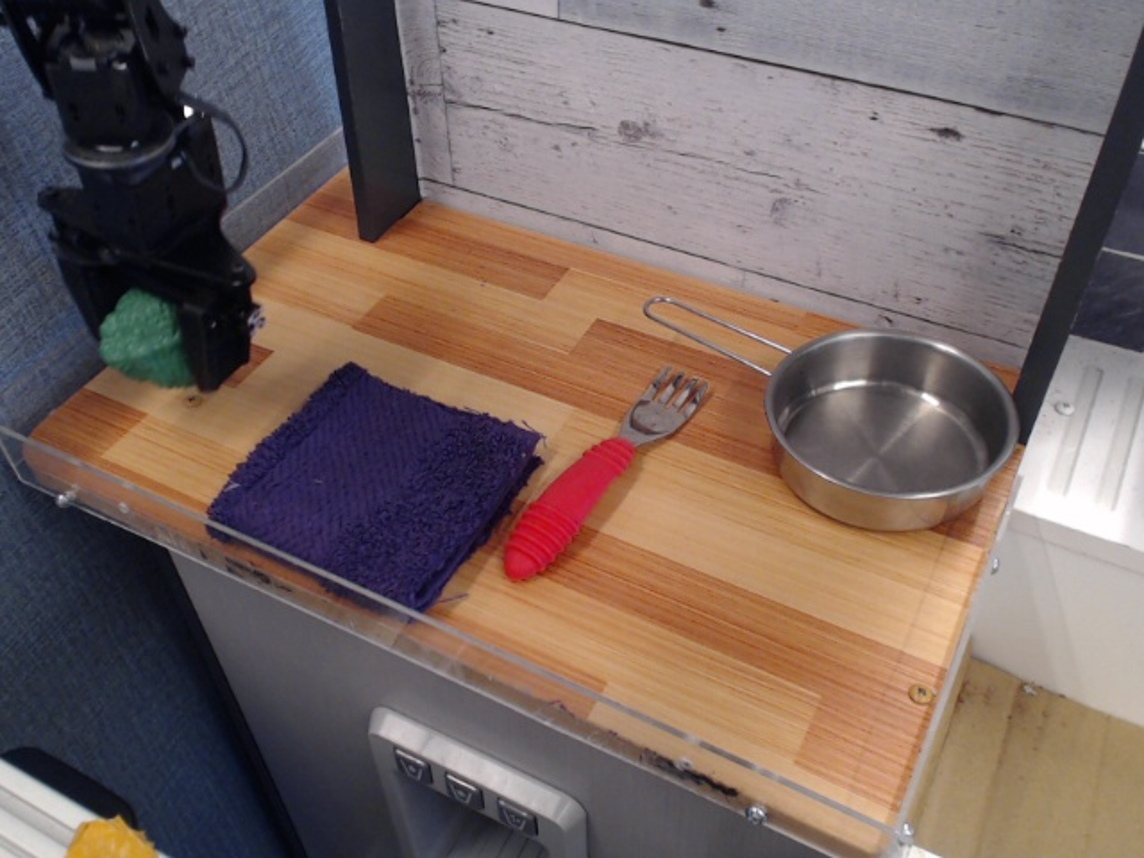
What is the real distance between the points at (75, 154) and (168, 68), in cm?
4.5
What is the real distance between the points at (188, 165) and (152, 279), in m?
0.051
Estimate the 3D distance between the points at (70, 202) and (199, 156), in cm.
6.2
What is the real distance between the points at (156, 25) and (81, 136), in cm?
4.8
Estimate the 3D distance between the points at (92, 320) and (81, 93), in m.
0.121
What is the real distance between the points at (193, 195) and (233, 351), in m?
0.069
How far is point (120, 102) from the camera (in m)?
0.372
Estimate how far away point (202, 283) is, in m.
0.426
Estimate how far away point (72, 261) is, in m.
0.438
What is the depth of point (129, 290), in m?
0.470
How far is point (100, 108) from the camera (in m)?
0.374
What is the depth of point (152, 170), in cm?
39.7
